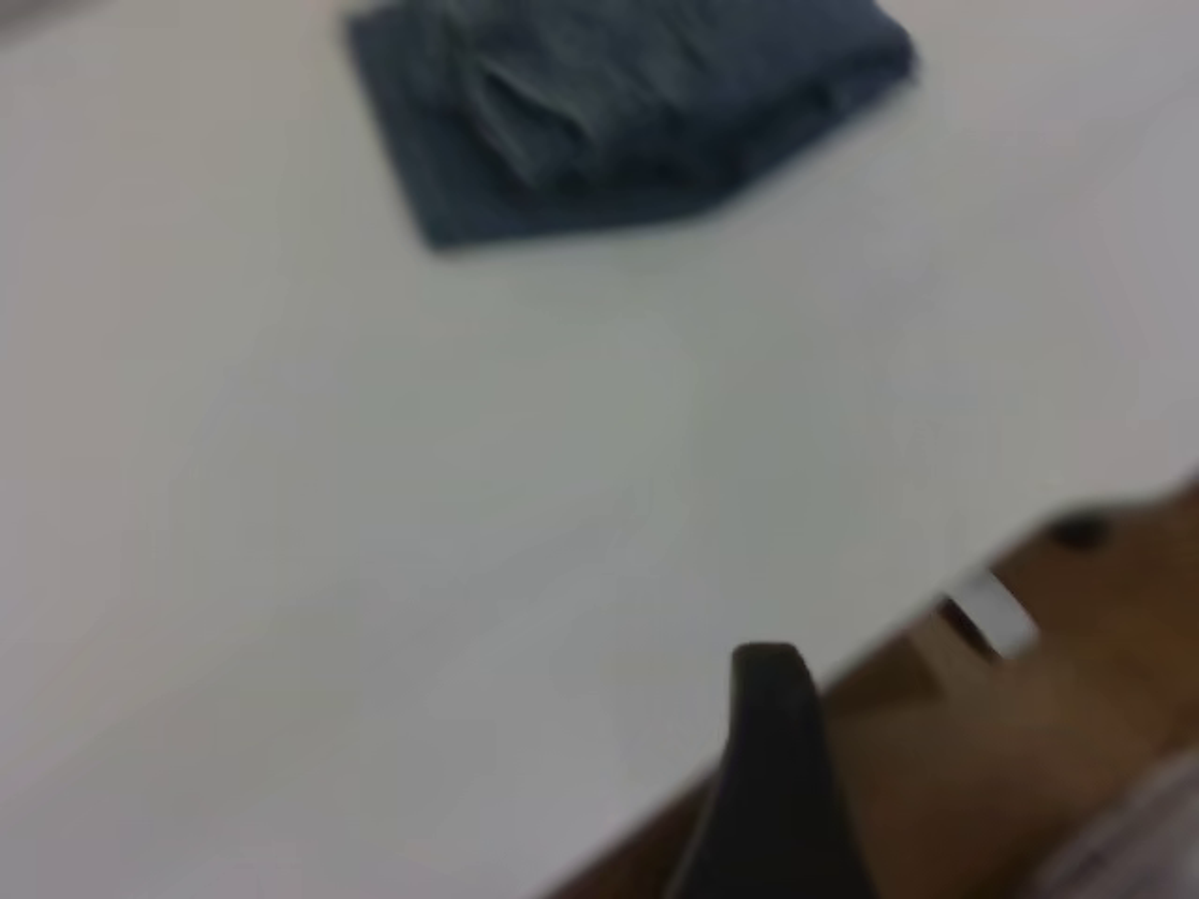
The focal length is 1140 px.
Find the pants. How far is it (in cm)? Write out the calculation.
Pixel: (619, 111)
Edges: (379, 125), (838, 125)
Size in the image = 838 - 379 = 459 px
Real size ≈ 25.0 cm
Depth = focal length · real size / size in the image = 1140 · 25.0 / 459 = 62.1 cm
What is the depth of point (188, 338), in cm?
55.8
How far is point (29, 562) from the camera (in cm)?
48.9
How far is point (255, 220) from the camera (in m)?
0.599
